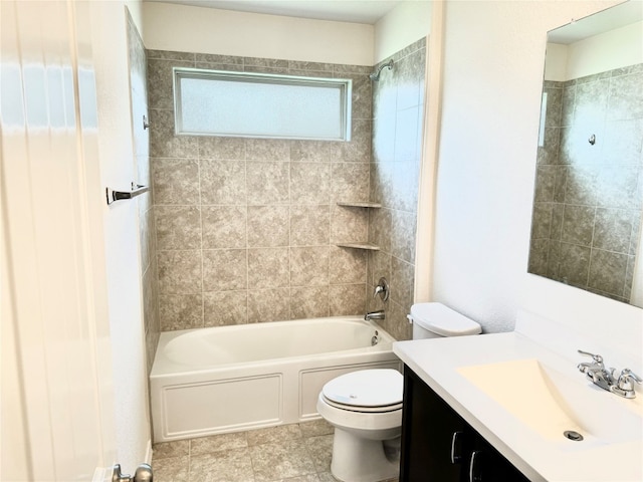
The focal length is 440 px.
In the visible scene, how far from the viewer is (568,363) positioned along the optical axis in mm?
1587

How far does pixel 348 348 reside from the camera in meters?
3.46

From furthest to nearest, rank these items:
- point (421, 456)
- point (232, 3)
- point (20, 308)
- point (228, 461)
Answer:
point (232, 3), point (228, 461), point (421, 456), point (20, 308)

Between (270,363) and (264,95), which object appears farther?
(264,95)

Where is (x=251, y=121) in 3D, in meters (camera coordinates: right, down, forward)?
(-0.51, -0.88, 3.23)

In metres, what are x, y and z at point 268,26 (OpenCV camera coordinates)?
(-0.37, -1.50, 3.09)

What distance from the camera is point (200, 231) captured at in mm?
3178

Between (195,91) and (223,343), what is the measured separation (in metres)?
1.83

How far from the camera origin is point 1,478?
389 millimetres

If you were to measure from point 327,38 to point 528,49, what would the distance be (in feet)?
5.75

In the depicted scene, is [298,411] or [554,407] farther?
[298,411]

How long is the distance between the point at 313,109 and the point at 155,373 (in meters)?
2.15

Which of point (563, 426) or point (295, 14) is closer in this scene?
point (563, 426)

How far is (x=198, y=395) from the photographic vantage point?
2.64 metres

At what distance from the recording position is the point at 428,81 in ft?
8.32

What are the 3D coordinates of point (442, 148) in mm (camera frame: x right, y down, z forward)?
(697, -535, 2535)

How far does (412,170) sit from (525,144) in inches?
37.6

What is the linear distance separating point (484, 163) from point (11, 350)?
6.90ft

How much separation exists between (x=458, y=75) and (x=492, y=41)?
31 cm

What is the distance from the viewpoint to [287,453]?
2.51 m

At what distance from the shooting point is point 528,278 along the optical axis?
1866 mm

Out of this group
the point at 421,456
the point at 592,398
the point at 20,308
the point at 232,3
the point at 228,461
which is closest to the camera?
the point at 20,308

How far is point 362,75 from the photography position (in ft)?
10.9
